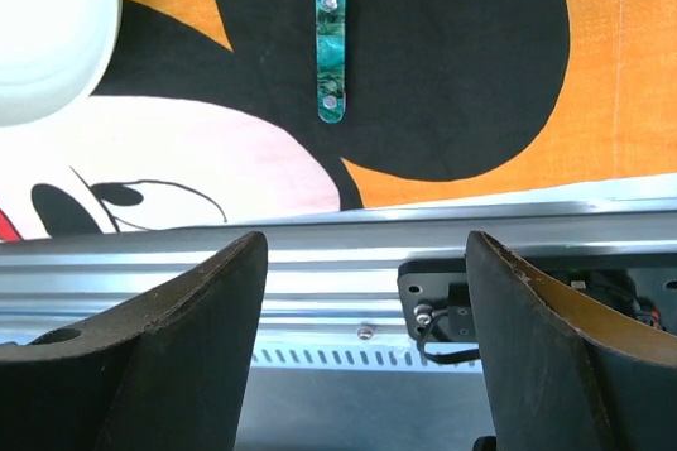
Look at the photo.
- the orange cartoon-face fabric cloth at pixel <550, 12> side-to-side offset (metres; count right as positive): 0.069
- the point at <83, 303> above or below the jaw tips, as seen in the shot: below
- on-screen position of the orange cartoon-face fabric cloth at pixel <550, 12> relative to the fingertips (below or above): above
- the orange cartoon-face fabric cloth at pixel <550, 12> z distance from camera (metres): 0.187
